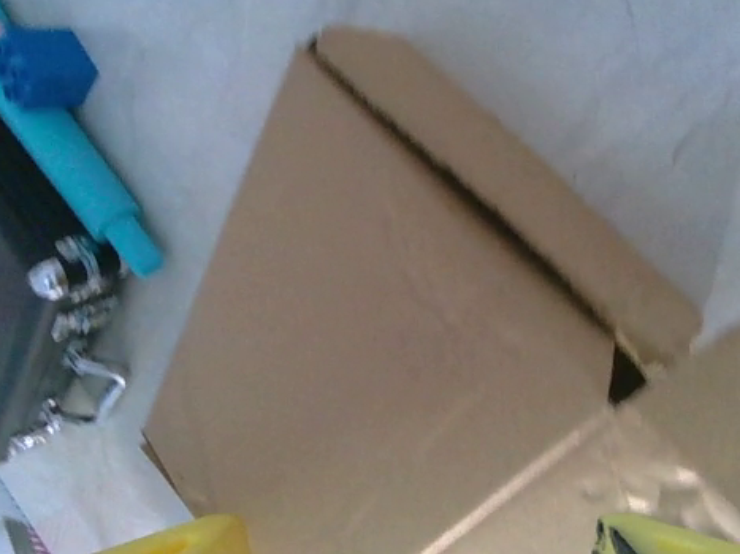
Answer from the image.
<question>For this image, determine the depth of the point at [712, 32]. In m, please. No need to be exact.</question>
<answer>0.19</answer>
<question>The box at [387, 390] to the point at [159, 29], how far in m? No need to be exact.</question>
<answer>0.24</answer>
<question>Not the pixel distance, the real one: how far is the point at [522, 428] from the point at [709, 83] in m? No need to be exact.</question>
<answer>0.12</answer>
